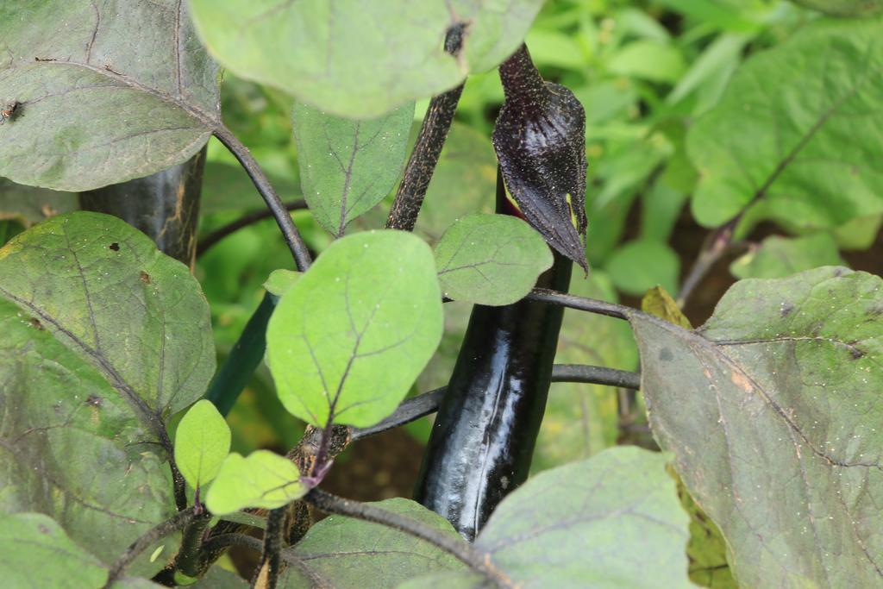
how long is the green leaf at pixel [357, 329]
Roughly is fine. approximately 7 centimeters
How far is the green leaf at pixel [357, 329] from where the picture was taken? Roughly is fine. approximately 47 centimeters
How much distance lies between the eggplant at pixel [520, 328] and the green leaf at pixel [357, 329], point to point? Roughly is fine. approximately 13 centimeters
